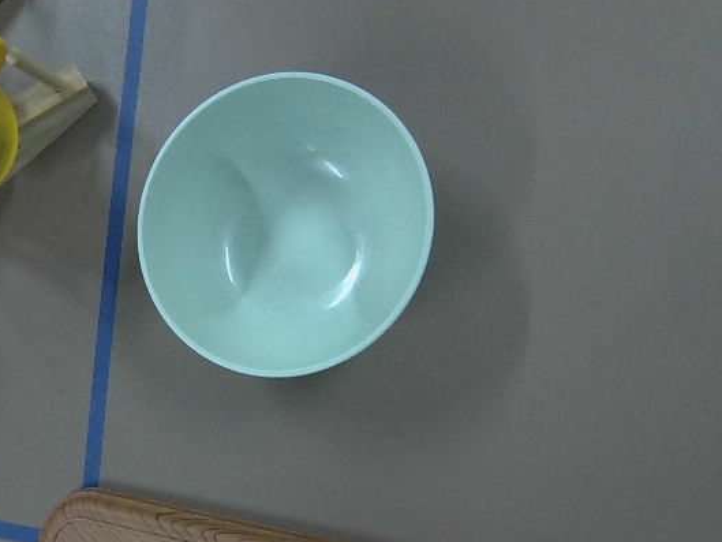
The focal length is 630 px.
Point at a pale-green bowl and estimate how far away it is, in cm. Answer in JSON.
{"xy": [287, 221], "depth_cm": 33.1}
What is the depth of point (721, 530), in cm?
27.4
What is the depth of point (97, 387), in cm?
36.1
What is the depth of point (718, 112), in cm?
28.5
